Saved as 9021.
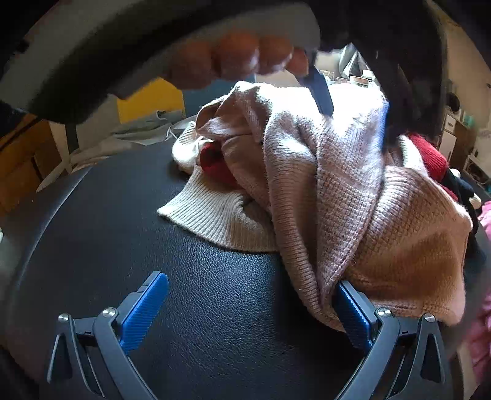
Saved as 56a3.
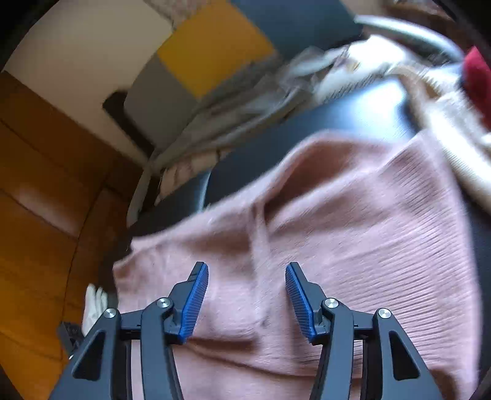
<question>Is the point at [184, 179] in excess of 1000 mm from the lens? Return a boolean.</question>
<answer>false</answer>
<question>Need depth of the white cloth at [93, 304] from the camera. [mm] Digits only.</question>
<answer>388</answer>
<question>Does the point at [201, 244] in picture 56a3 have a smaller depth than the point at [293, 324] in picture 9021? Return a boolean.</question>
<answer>false</answer>
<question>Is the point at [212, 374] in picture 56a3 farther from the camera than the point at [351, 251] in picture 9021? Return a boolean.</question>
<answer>true</answer>
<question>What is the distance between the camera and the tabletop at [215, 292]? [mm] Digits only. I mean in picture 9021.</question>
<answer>120</answer>
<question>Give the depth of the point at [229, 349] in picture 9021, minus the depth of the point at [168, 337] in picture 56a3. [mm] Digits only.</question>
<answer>32</answer>
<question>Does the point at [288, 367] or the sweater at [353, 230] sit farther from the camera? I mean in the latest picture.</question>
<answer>sweater at [353, 230]</answer>
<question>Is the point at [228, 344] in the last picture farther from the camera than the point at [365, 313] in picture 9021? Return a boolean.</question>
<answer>true</answer>
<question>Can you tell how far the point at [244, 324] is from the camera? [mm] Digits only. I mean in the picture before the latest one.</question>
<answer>102</answer>
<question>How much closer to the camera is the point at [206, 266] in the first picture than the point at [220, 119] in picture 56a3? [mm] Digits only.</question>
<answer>387</answer>
